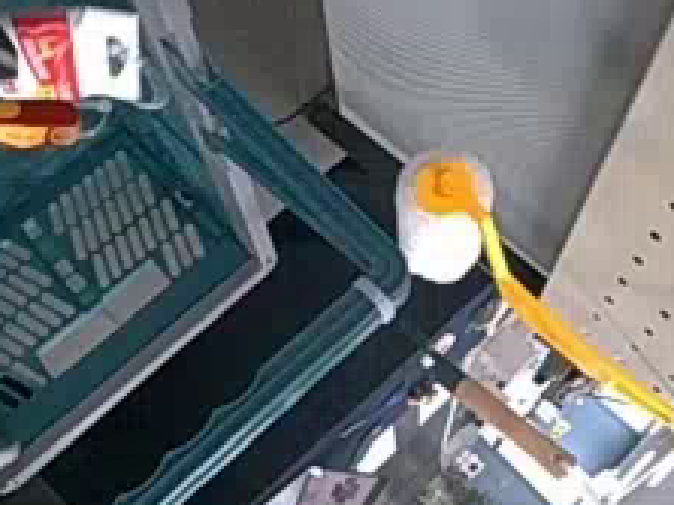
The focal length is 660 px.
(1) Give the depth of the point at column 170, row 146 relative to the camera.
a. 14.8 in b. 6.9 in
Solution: a
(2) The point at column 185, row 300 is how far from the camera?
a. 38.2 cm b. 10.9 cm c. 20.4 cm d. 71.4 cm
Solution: a
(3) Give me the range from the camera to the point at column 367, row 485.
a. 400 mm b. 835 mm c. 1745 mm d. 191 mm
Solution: c
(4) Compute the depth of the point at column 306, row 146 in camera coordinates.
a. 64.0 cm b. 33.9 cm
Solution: a
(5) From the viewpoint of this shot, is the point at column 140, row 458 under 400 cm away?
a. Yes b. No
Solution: a
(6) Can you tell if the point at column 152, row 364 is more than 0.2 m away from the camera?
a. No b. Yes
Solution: b
